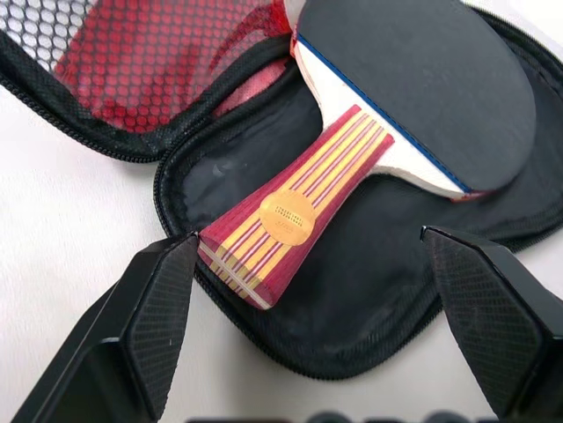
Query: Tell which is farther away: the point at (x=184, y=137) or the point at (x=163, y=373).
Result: The point at (x=184, y=137)
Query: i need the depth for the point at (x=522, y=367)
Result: Approximately 63 millimetres
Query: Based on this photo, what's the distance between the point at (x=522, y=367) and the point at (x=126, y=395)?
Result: Approximately 73 millimetres
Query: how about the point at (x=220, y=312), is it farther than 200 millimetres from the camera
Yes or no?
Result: No
